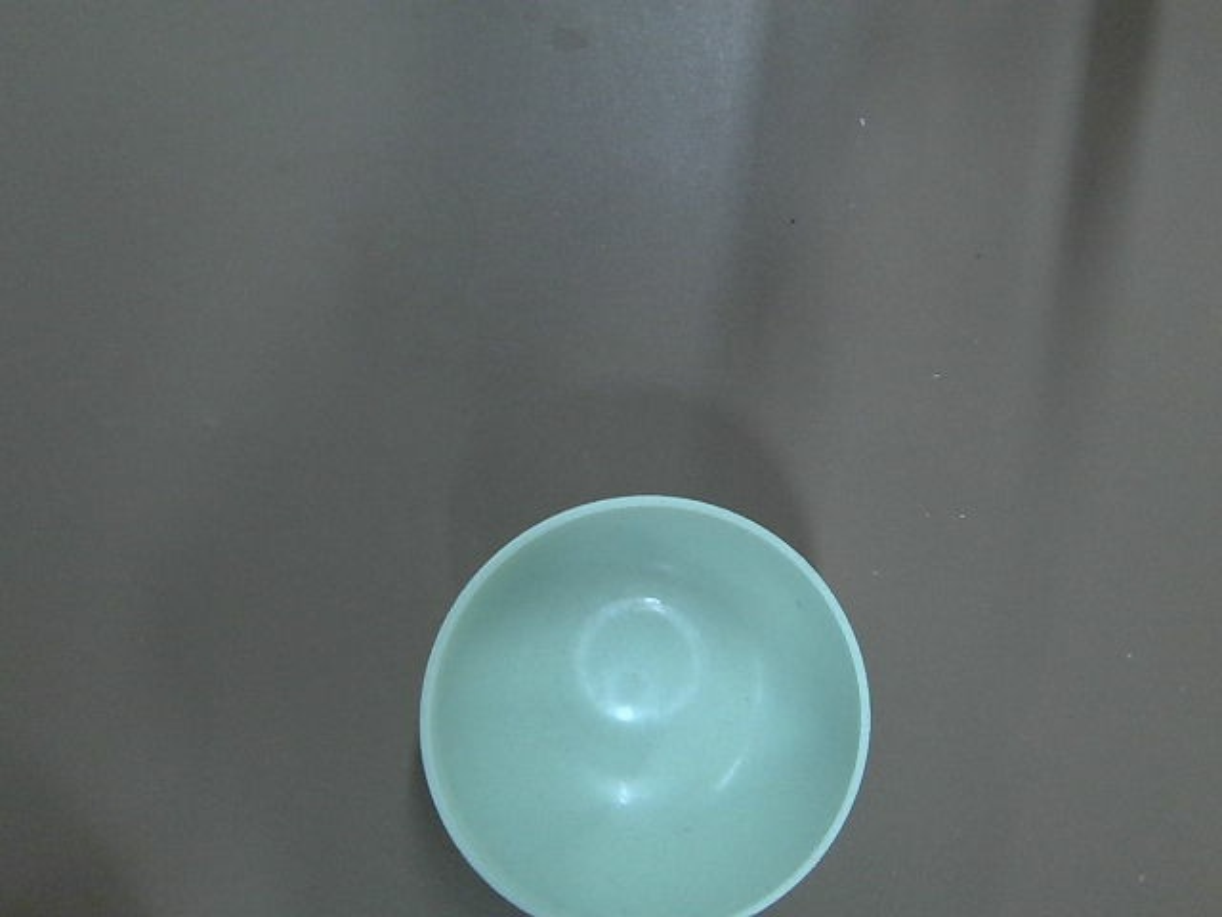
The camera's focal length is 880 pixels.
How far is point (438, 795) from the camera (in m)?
0.264
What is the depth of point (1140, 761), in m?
0.331
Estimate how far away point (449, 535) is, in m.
0.318
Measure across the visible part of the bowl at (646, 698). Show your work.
Real size ~ 13.4 cm
Edge pixels: (421, 706), (867, 706)
Size in pixels = 867 - 421 = 446 px
